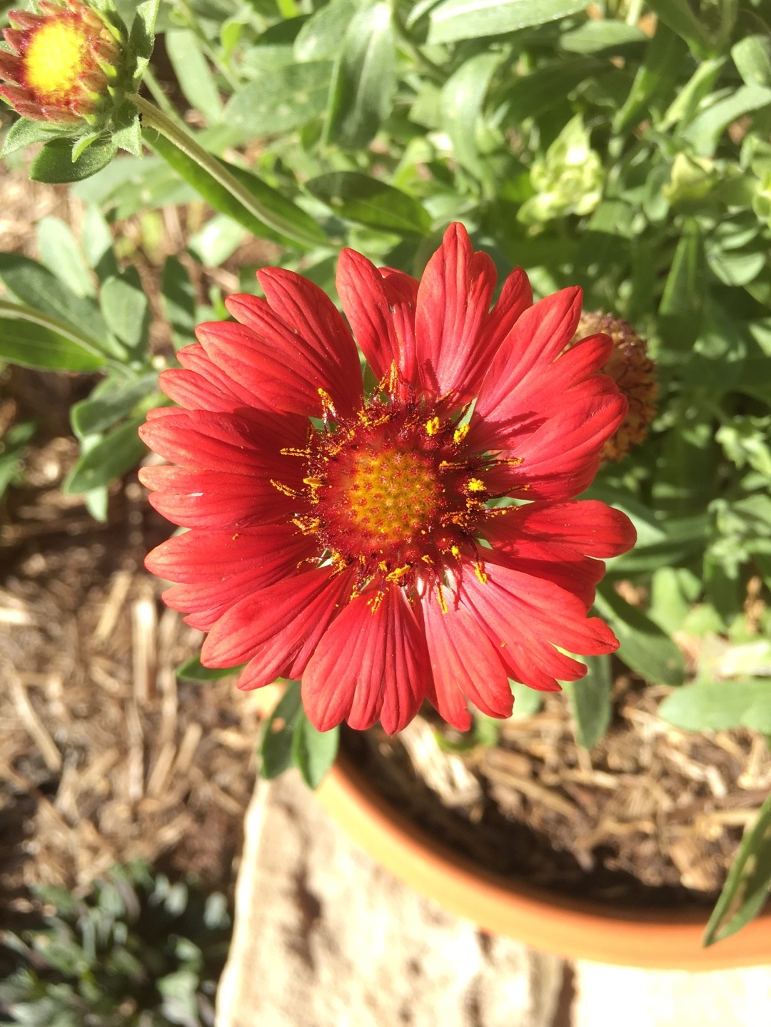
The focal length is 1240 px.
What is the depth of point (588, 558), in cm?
17.6
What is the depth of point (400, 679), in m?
0.178
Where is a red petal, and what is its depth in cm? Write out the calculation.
Position in the image: (452, 314)
Edges: (444, 394), (460, 226)
Size in pixels = √((460 − 444)² + (394 − 226)²) = 169 px
Physical size ≈ 2.4 cm
Depth = focal length × physical size ÷ size in pixels = 1240 × 2.4 ÷ 169 = 17.6 cm
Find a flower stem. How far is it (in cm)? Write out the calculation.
Position in the image: (217, 170)
Edges: (128, 97), (315, 244)
Size in pixels = √((315 − 128)² + (244 − 97)²) = 238 px
Physical size ≈ 3.3 cm
Depth = focal length × physical size ÷ size in pixels = 1240 × 3.3 ÷ 238 = 17.2 cm
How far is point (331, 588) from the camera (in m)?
0.189
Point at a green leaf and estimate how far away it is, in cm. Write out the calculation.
Position in the image: (231, 203)
Edges: (145, 138), (326, 240)
Size in pixels = √((326 − 145)² + (240 − 138)²) = 208 px
Physical size ≈ 3.4 cm
Depth = focal length × physical size ÷ size in pixels = 1240 × 3.4 ÷ 208 = 20.3 cm
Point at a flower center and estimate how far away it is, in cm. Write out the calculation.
Position in the image: (395, 492)
Edges: (298, 455), (481, 518)
Size in pixels = √((481 − 298)² + (518 − 455)²) = 194 px
Physical size ≈ 3.0 cm
Depth = focal length × physical size ÷ size in pixels = 1240 × 3.0 ÷ 194 = 19.2 cm
